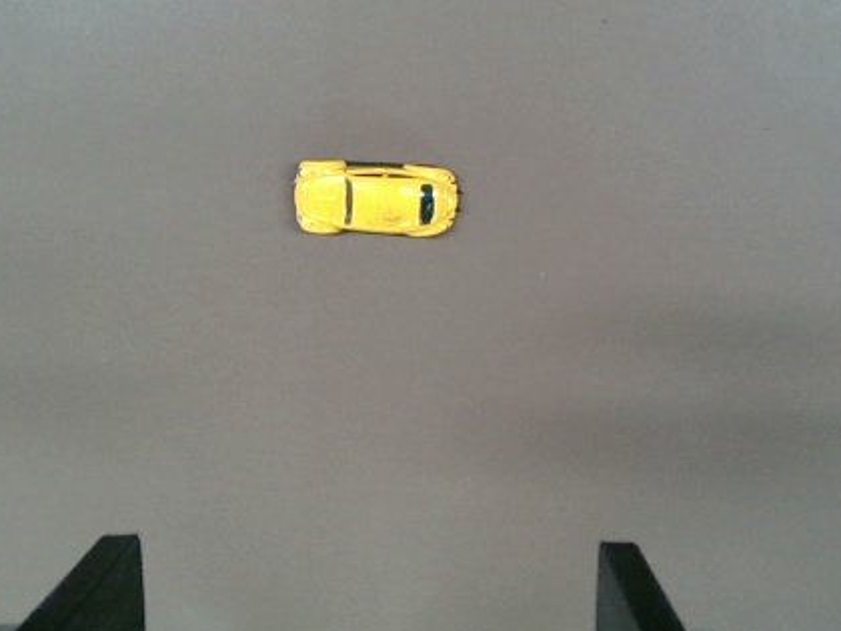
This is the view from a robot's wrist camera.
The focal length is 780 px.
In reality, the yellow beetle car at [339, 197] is 5 centimeters wide.
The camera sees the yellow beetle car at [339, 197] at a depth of 49 centimeters.
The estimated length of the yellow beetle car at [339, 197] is 10 centimeters.
